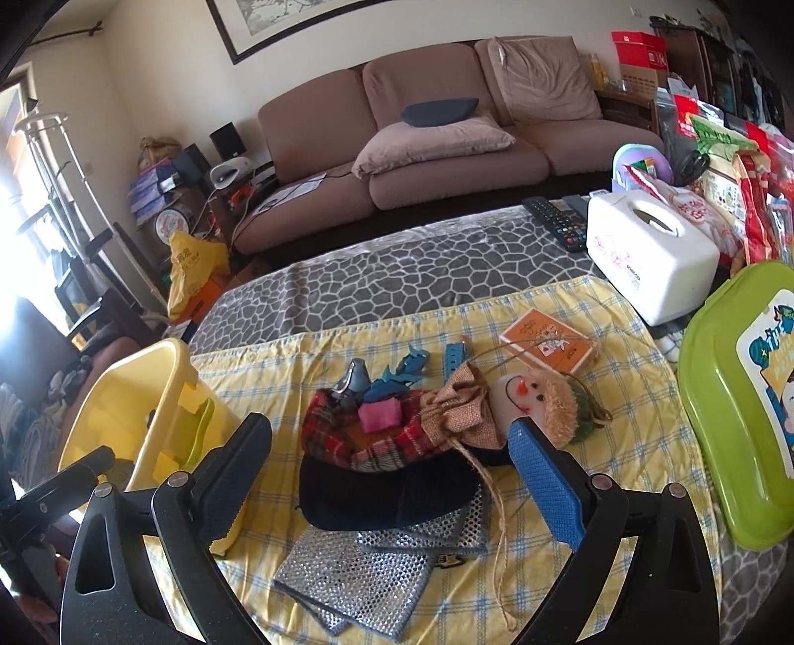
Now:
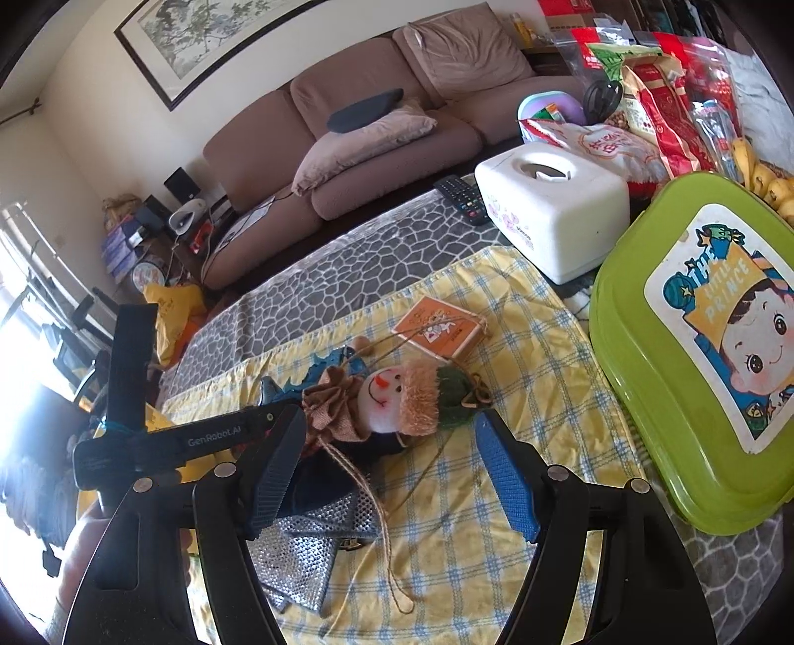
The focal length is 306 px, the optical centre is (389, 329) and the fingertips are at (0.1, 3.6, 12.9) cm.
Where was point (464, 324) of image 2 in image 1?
[578, 344]
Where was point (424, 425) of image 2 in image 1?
[565, 437]
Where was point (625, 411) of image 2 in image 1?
[699, 444]
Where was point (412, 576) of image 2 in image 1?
[516, 593]
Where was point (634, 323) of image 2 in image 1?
[727, 371]
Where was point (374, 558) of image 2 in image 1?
[475, 576]
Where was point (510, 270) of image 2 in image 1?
[609, 303]
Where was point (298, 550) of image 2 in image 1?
[376, 567]
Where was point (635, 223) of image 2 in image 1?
[727, 288]
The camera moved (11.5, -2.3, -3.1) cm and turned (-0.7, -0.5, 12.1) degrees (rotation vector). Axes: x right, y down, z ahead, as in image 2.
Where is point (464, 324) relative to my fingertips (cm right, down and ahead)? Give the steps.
Same point in image 1: (578, 344)
Lens distortion: too large to triangulate
Depth by eye ≈ 29.1 cm
Right of the camera = (x − centre x) × depth / focal length = (464 − 389) × 29.1 / 306 = 7.1 cm
Down from the camera = (y − centre y) × depth / focal length = (324 − 329) × 29.1 / 306 = -0.5 cm
From the fingertips = (right, down, depth) − fingertips = (7.1, -0.5, 29.1) − (0.1, 3.6, 12.9) = (7.0, -4.1, 16.2) cm
Is that point where the fingertips would close? no
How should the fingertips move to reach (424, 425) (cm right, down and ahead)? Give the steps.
Same point in image 1: (565, 437)
Lens distortion: too large to triangulate
Depth by eye ≈ 21.3 cm
Right of the camera ≈ 2.5 cm
Down from the camera ≈ 6.9 cm
From the fingertips = (right, down, depth) − fingertips = (2.5, 6.9, 21.3) − (0.1, 3.6, 12.9) = (2.4, 3.3, 8.4) cm
Is that point where the fingertips would close? no
